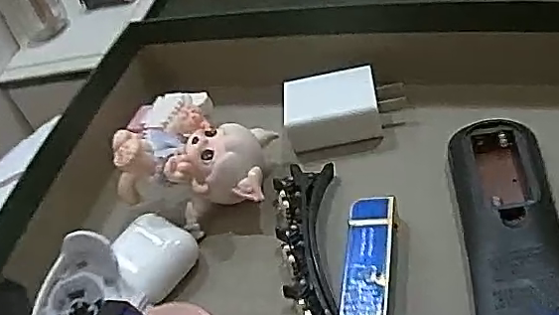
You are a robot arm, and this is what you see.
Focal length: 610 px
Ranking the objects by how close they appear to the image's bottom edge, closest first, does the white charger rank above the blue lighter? no
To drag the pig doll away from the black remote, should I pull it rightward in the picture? no
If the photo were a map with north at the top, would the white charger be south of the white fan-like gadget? no
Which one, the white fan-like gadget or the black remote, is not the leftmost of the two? the black remote
